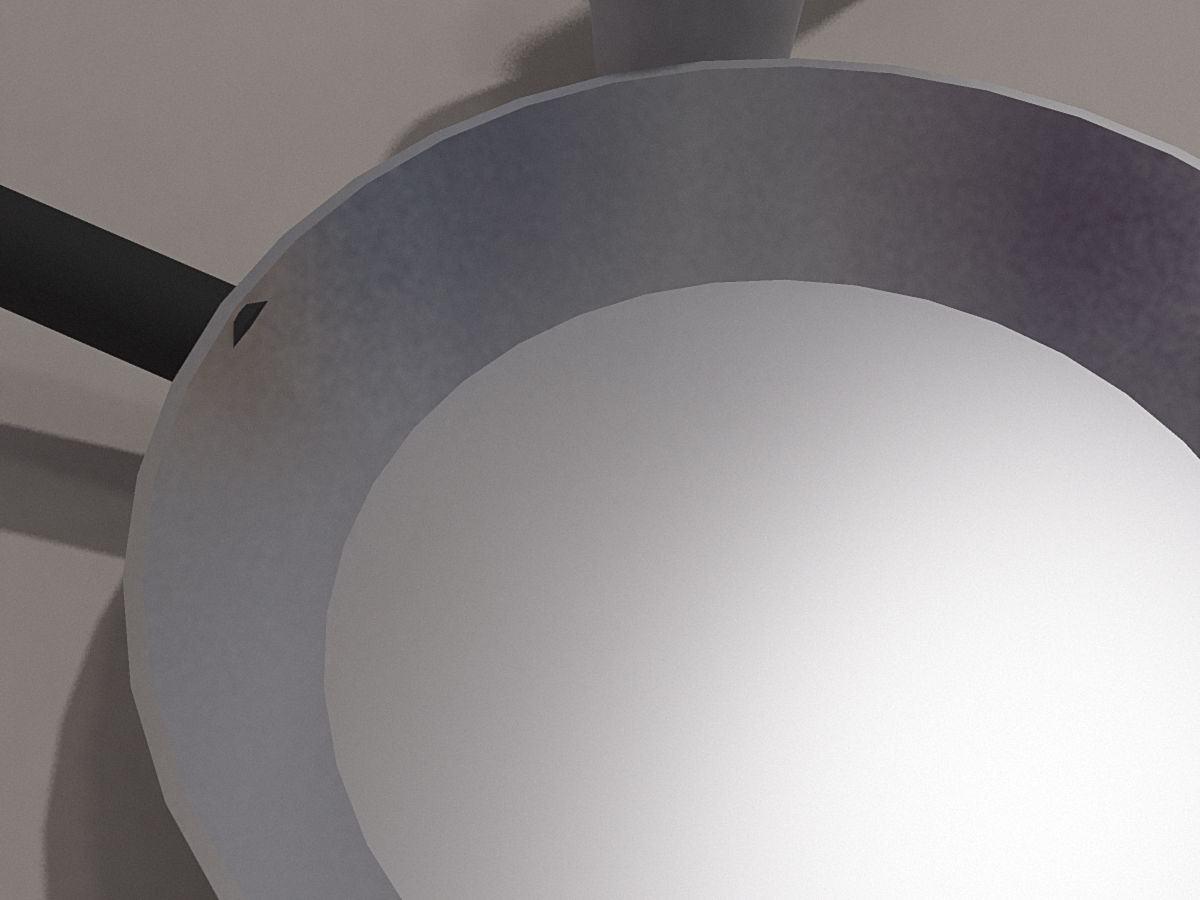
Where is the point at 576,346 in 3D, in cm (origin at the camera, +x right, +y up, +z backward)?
(-0.5, 2.3, -33.6)

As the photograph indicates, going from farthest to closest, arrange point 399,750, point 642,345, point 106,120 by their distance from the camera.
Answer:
1. point 106,120
2. point 642,345
3. point 399,750

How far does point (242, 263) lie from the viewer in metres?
0.36

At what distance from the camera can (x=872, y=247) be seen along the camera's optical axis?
34.6cm

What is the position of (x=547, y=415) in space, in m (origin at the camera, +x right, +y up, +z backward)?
(-0.011, 0.007, -0.323)

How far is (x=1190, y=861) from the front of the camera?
261mm

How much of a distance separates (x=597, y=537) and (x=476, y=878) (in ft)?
0.24

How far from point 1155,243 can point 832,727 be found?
12.8 centimetres

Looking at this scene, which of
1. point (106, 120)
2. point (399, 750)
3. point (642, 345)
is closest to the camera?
point (399, 750)

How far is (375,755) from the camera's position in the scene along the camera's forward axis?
27.1 cm

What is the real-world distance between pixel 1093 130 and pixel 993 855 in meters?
0.15

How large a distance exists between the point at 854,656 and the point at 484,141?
130 millimetres

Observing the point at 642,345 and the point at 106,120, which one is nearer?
the point at 642,345

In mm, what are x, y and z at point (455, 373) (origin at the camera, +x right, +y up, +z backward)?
(-31, 16, -327)

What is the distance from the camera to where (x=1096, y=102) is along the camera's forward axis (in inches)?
15.79

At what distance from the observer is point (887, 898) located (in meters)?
0.26

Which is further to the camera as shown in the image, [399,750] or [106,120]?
[106,120]

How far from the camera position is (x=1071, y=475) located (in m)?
0.32

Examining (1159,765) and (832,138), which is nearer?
(1159,765)

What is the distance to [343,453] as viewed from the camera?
0.30 meters

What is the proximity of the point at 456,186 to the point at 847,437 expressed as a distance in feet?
0.32

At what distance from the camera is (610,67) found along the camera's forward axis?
0.38 m

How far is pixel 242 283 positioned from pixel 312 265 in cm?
1.6
